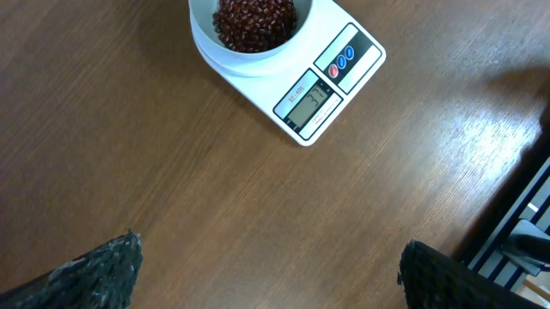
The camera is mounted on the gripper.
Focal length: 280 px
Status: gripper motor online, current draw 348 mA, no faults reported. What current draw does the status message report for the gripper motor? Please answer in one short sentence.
The reported current draw is 348 mA.
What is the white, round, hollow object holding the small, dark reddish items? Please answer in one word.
Bowl
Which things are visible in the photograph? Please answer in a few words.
Scale, bowl of dark red beans, brown table, gripper fingers, black slatted object.
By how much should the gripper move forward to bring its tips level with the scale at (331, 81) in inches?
10.4 inches
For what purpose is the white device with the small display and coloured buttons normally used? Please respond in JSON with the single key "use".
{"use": "weighing items"}
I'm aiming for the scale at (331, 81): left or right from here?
Right
